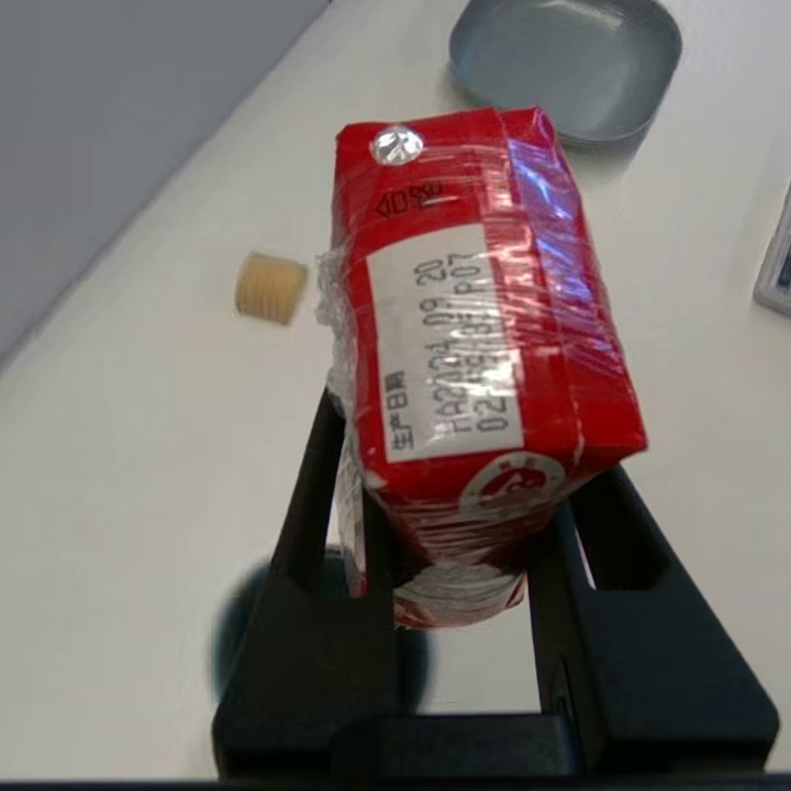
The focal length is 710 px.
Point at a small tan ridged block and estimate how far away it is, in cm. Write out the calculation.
Location: (271, 276)
Opposite edges: (237, 279), (299, 295)
Size in pixels = √((299 - 237)² + (295 - 279)²) = 64 px
Physical size ≈ 3.4 cm
Distance = focal length · physical size / size in pixels = 710 · 3.4 / 64 = 37.7 cm
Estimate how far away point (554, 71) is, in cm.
46.8
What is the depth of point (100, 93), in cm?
33.5
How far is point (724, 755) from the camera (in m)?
0.064
